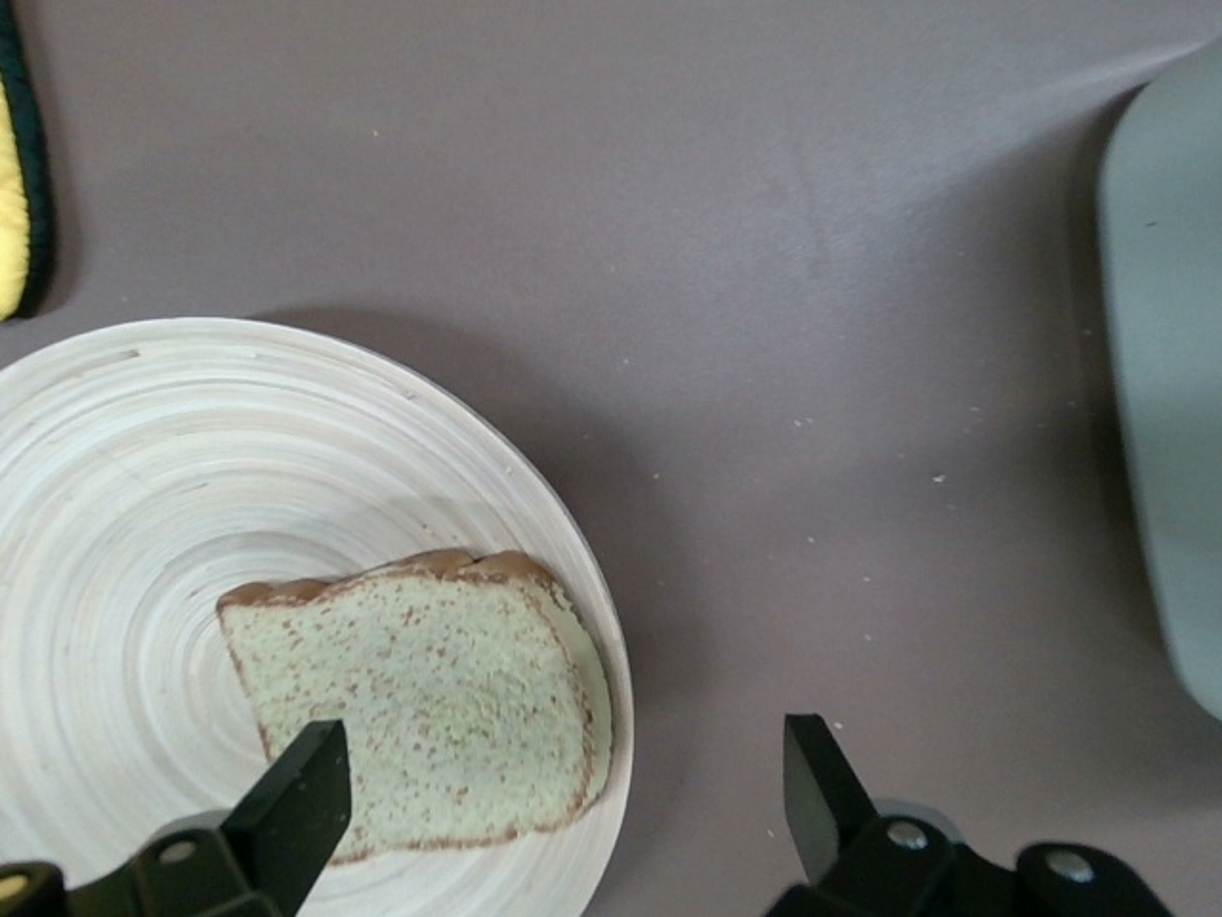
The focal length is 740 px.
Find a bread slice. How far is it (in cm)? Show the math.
Location: (455, 667)
Opposite edges: (397, 562), (447, 846)
Size in pixels = √((447 - 397)² + (846 - 562)²) = 288 px
Actual size ≈ 11.0 cm
Distance from the camera = focal length · actual size / size in pixels = 740 · 11.0 / 288 = 28.3 cm
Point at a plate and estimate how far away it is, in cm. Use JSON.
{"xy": [188, 459], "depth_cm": 28.7}
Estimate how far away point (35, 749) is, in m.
0.317
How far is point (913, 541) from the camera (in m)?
0.286
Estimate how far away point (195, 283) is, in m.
0.295
